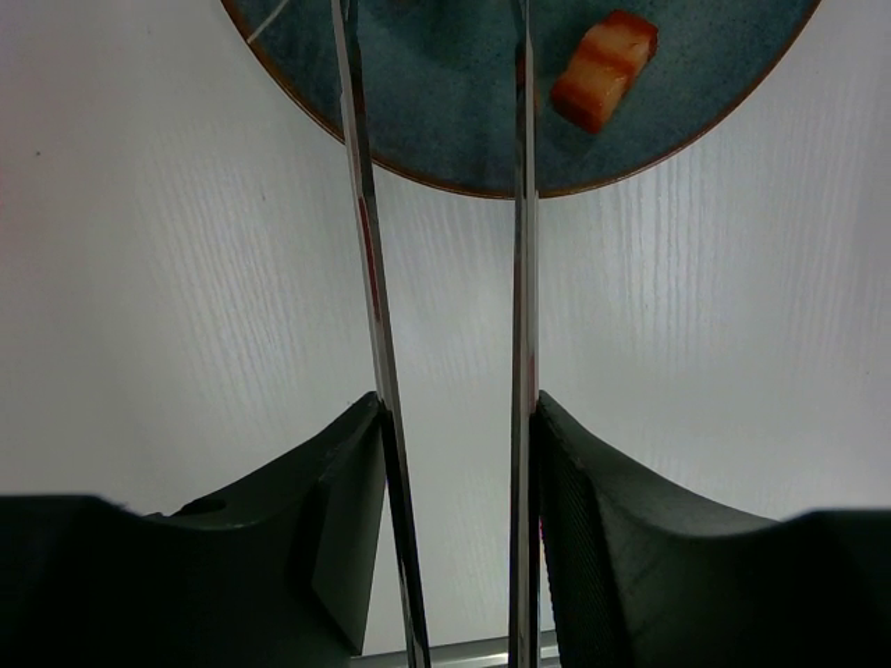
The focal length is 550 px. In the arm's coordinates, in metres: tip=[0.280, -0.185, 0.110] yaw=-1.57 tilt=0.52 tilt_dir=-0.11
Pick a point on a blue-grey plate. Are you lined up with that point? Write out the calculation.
Blue-grey plate: pixel (437, 56)
Spot straight below the gripper: (445, 303)
Gap right in the picture ~ -0.002 m
Gap up in the picture ~ 0.096 m
Picture right, in the arm's axes = (cos(yaw), sin(yaw)) = (cos(-1.57), sin(-1.57)) = (0.001, -1.000)
Picture up, in the arm's axes = (-sin(yaw), cos(yaw)) = (1.000, 0.001)
Move = gap right * picture right + gap up * picture up = -0.002 * (0.001, -1.000) + 0.096 * (1.000, 0.001) = (0.096, 0.002) m
New position = tip + move = (0.280, -0.185) + (0.096, 0.002) = (0.376, -0.183) m
Length of the move = sqrt(0.096**2 + 0.002**2) = 0.096 m
Lined up (within 0.02 m)? 0.096 >= 0.02, so no
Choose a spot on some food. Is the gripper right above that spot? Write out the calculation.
Food: pixel (617, 48)
Spot straight below the gripper: (445, 303)
Gap right in the picture ~ 0.057 m
Gap up in the picture ~ 0.096 m
Picture right, in the arm's axes = (cos(yaw), sin(yaw)) = (cos(-1.57), sin(-1.57)) = (0.001, -1.000)
Picture up, in the arm's axes = (-sin(yaw), cos(yaw)) = (1.000, 0.001)
Move = gap right * picture right + gap up * picture up = 0.057 * (0.001, -1.000) + 0.096 * (1.000, 0.001) = (0.096, -0.057) m
New position = tip + move = (0.280, -0.185) + (0.096, -0.057) = (0.376, -0.242) m
Length of the move = sqrt(0.096**2 + (-0.057)**2) = 0.112 m
Lined up (within 0.02 m)? 0.112 >= 0.02, so no
